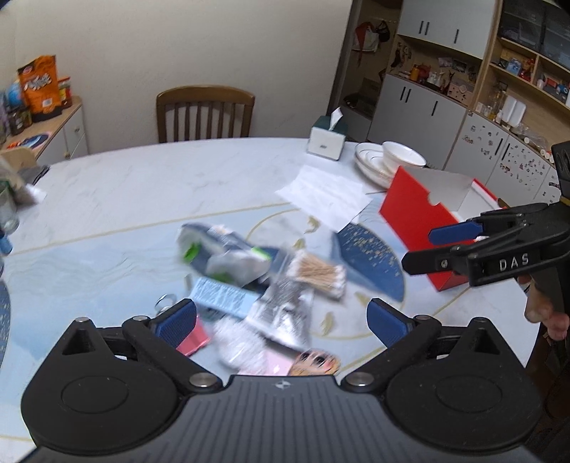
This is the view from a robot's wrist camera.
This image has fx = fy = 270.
- How far is the surface at column 495, row 301 from the surface at column 439, row 295?
- Around 150 mm
- How far is the surface at column 176, row 35 from the surface at column 472, row 259?
- Around 1260 mm
- How far is the surface at column 230, row 405 from the surface at column 198, row 204?
- Around 414 mm
